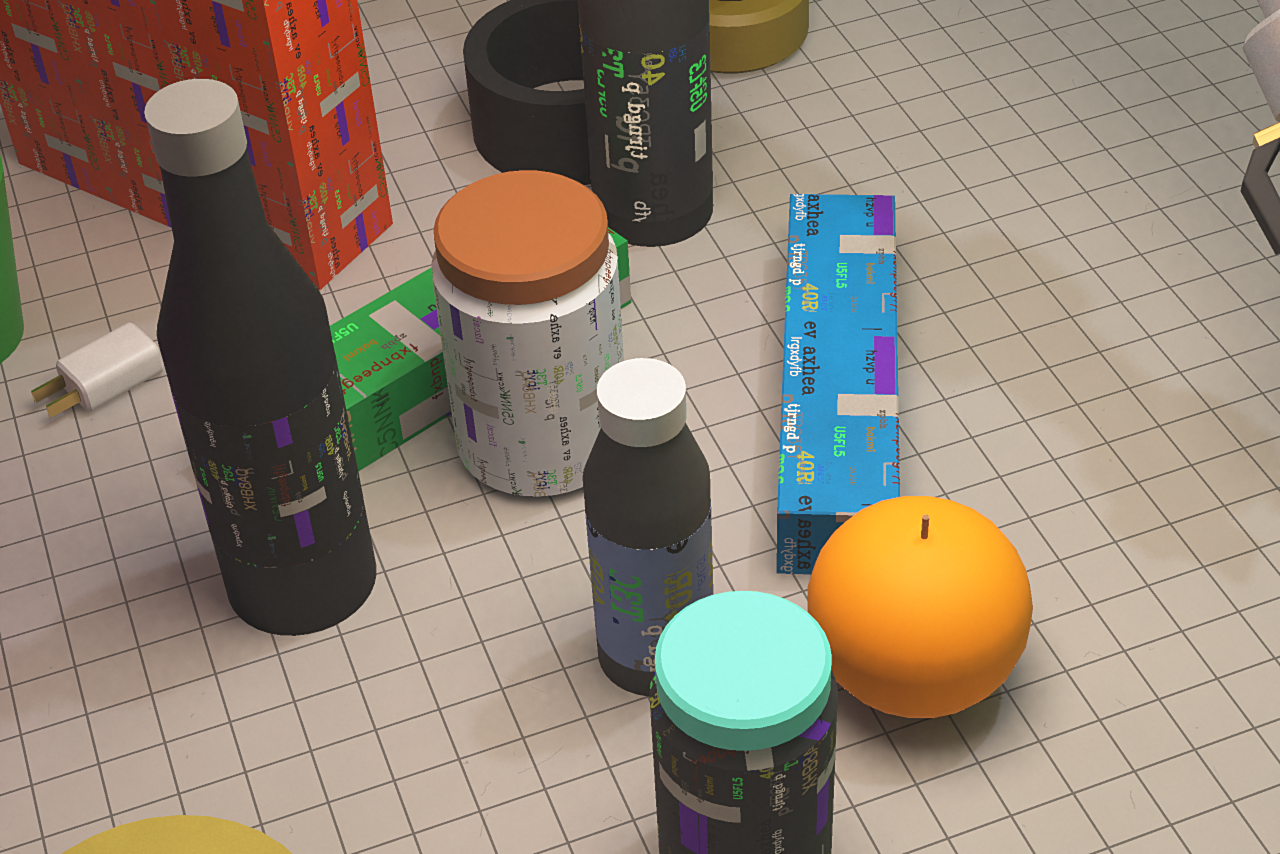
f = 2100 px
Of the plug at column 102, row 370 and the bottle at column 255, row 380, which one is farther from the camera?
The plug.
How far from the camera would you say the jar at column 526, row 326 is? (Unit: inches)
31.3 inches.
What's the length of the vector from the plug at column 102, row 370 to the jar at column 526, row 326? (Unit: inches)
8.7 inches.
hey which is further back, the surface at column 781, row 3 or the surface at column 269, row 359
The surface at column 781, row 3.
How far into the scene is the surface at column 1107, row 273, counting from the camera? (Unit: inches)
37.5 inches.
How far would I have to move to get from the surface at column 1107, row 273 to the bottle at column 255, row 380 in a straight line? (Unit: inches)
16.4 inches.
